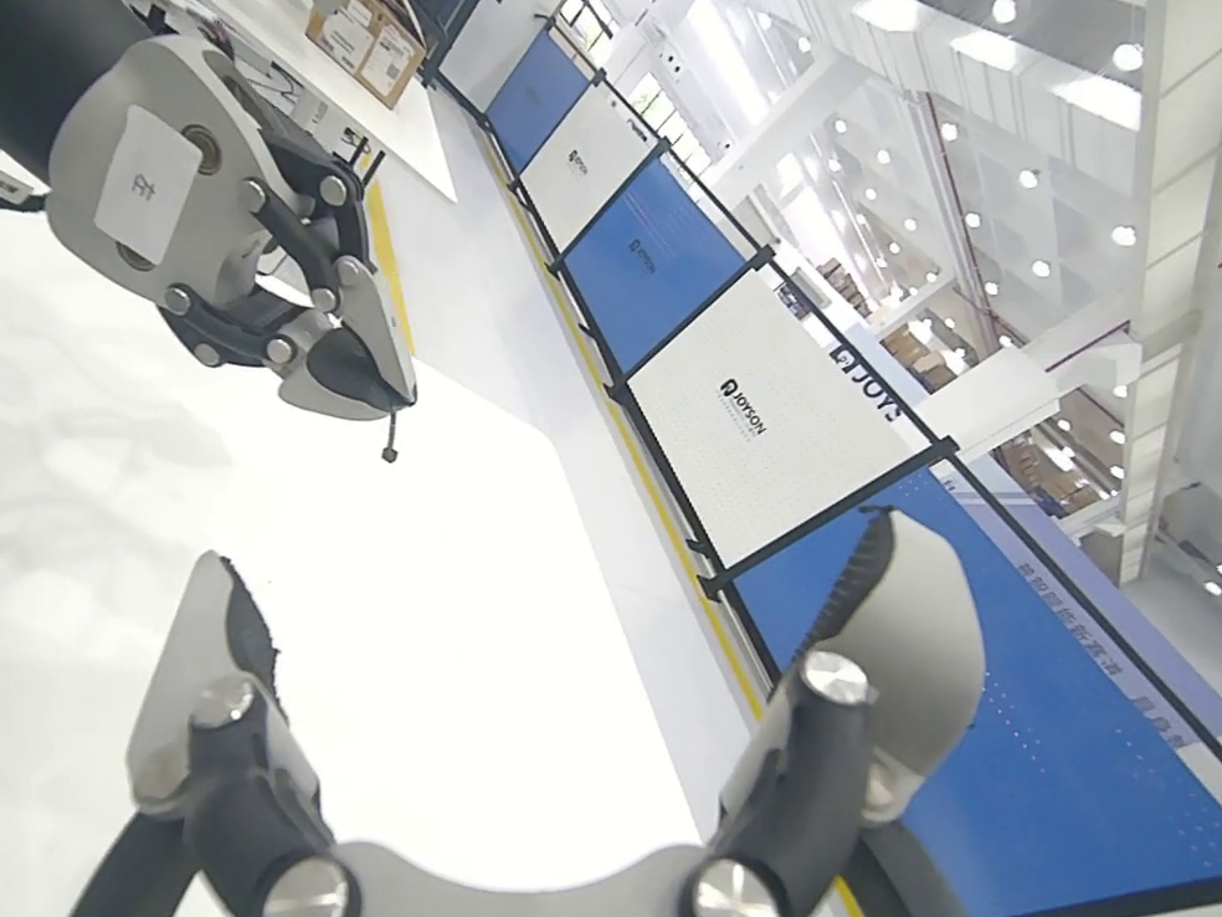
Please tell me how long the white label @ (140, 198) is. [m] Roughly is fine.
roughly 0.04 metres
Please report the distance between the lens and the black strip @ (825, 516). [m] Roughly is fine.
roughly 1.92 metres
